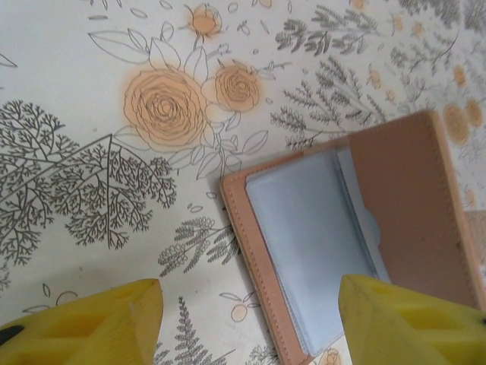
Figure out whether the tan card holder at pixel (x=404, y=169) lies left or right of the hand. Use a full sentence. From the hand's current position, the tan card holder at pixel (x=404, y=169) is to the right.
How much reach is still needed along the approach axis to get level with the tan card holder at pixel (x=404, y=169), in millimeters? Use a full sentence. Depth-wise, along the approach, the tan card holder at pixel (x=404, y=169) lies in front of the fingers by 56 millimeters.
